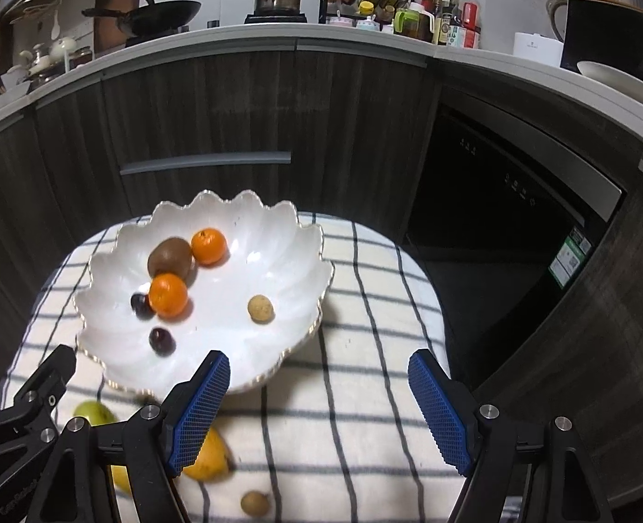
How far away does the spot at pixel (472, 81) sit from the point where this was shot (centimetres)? 49 centimetres
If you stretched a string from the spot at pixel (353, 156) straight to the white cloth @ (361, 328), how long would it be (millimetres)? 642 millimetres
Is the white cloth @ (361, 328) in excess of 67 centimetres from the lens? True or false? false
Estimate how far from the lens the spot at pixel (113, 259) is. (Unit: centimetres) 29 centimetres
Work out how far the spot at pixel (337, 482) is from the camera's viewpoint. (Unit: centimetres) 18 centimetres
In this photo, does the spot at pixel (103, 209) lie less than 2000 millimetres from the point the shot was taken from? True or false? true
